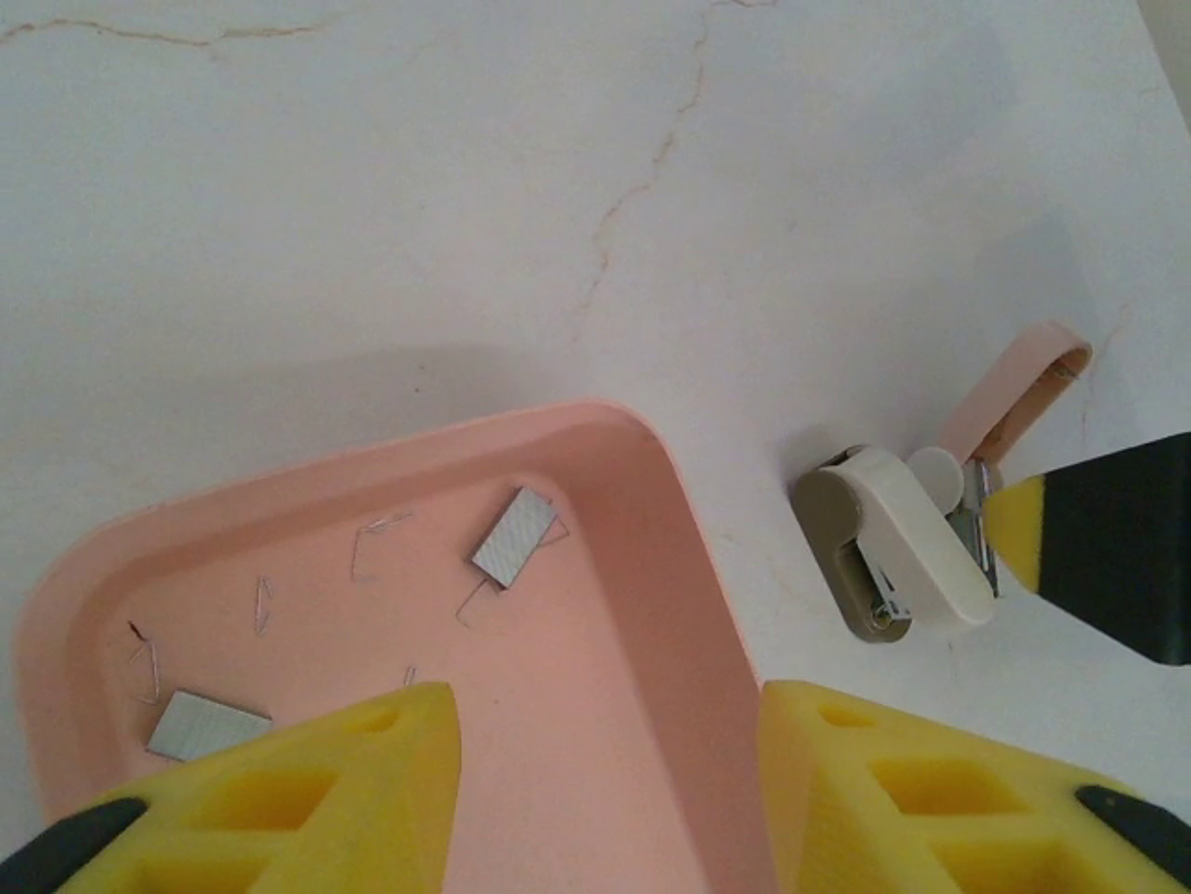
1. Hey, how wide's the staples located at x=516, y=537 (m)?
The staples located at x=516, y=537: about 0.012 metres.
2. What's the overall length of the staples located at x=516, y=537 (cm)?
That's around 2.6 centimetres.
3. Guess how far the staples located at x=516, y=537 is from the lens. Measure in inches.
About 7.6 inches from the camera.
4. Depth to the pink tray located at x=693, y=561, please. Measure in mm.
I'd say 177 millimetres.
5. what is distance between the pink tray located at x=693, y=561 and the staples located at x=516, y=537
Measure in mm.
About 47 millimetres.
